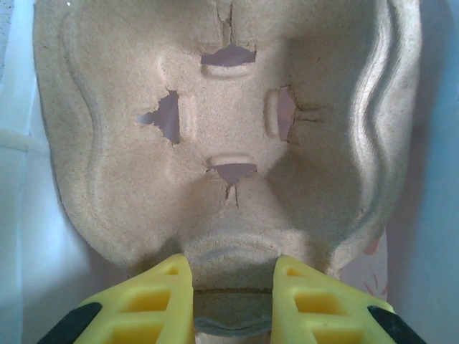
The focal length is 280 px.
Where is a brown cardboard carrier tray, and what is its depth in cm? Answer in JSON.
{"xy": [230, 108], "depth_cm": 11.5}
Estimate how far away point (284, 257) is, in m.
0.085
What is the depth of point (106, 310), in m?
0.061
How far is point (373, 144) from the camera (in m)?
0.081
